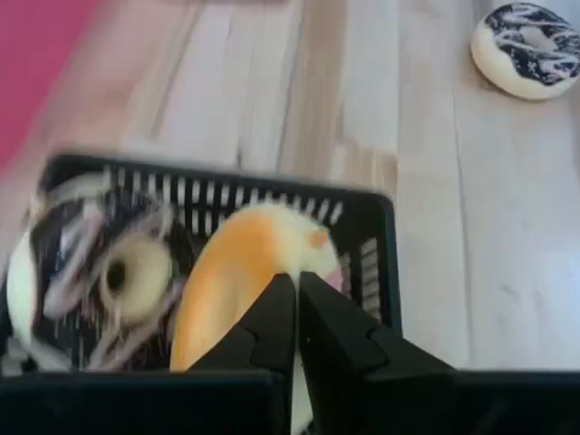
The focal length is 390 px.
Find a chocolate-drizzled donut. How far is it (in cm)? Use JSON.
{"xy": [529, 48], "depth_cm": 28.7}
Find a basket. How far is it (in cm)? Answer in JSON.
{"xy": [207, 193], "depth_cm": 18.2}
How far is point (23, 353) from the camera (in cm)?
14.3
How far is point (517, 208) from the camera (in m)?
0.259
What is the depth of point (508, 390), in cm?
3.5
